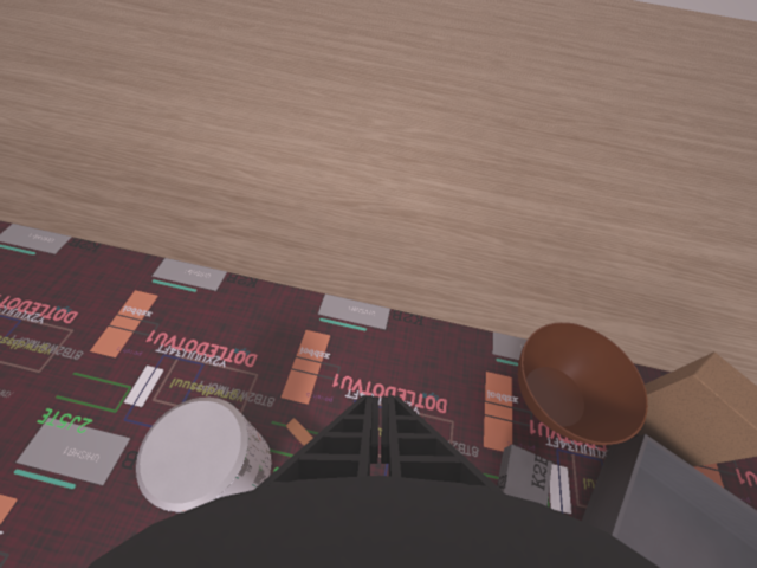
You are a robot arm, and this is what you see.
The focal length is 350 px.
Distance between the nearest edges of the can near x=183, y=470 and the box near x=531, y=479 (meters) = 0.22
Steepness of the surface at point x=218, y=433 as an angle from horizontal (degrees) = 0
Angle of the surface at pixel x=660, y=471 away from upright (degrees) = 0
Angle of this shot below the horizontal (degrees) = 55
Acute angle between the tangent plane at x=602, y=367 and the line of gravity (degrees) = 25
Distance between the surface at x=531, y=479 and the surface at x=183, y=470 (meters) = 0.30
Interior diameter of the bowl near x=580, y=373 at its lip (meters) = 0.12
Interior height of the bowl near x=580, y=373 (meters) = 0.06
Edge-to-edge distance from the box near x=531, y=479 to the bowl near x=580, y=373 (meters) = 0.03
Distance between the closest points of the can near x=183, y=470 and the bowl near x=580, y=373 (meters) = 0.25
